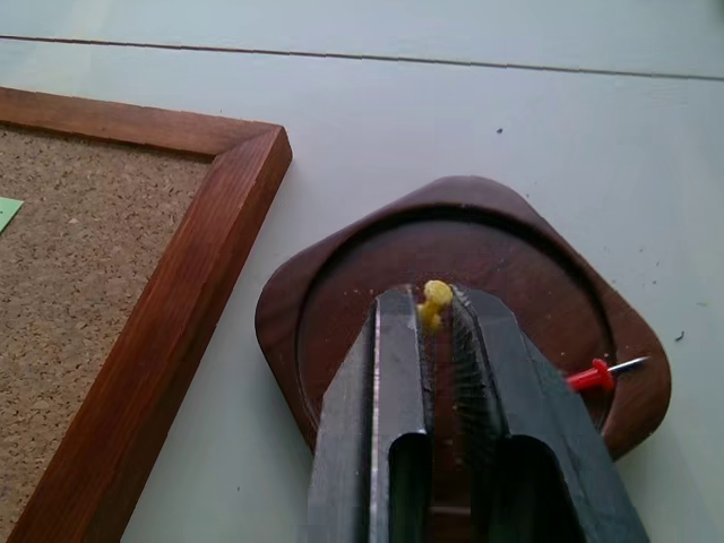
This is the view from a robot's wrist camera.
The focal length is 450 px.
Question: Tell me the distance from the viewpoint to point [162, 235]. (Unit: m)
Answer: 0.145 m

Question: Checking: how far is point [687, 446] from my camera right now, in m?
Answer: 0.111 m

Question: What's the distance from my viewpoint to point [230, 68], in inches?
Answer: 7.9 in

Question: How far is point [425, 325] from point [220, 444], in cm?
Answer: 6.7 cm

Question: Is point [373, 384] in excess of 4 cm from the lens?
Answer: yes

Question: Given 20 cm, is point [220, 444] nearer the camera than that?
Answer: yes

